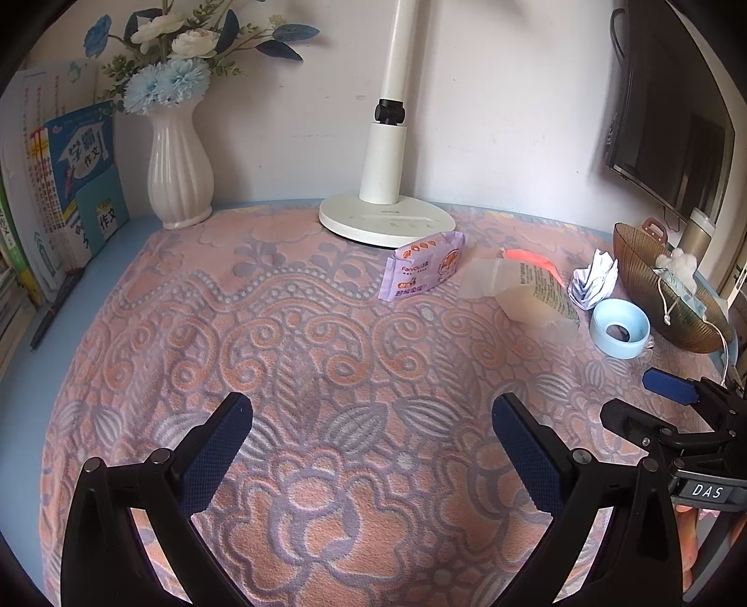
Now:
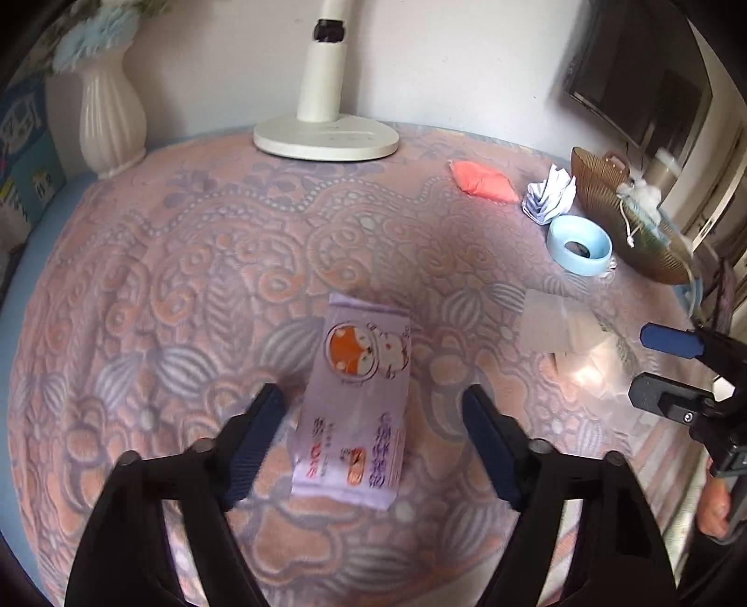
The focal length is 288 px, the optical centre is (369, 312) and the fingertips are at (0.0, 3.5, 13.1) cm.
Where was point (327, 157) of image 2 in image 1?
[389, 243]
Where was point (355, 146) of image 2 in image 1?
[416, 235]
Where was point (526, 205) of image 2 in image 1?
[572, 291]
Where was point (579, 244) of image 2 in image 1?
[619, 327]
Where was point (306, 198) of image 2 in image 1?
[371, 286]
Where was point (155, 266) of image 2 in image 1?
[224, 333]
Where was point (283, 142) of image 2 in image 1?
[348, 225]
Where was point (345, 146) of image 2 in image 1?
[406, 234]
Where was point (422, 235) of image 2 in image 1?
[476, 328]
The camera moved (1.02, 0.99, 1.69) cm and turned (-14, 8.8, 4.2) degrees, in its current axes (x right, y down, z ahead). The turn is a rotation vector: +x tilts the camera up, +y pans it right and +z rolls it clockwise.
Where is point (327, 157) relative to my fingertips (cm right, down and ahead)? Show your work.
Same point in image 1: (389, 243)
Lens distortion: too large to triangulate
Depth ≈ 22.2 cm
Right of the camera ≈ -3.7 cm
Down from the camera ≈ -13.5 cm
Offset = (right, down, depth) - fingertips = (-3.7, -13.5, 22.2) - (0.0, 3.5, 13.1) = (-3.7, -17.0, 9.1) cm
Between the fingers? no
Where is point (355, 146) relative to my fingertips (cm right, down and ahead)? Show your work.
Same point in image 1: (416, 235)
Lens distortion: too large to triangulate
Depth ≈ 22.8 cm
Right of the camera ≈ -1.3 cm
Down from the camera ≈ -14.9 cm
Offset = (right, down, depth) - fingertips = (-1.3, -14.9, 22.8) - (0.0, 3.5, 13.1) = (-1.3, -18.4, 9.7) cm
Between the fingers? no
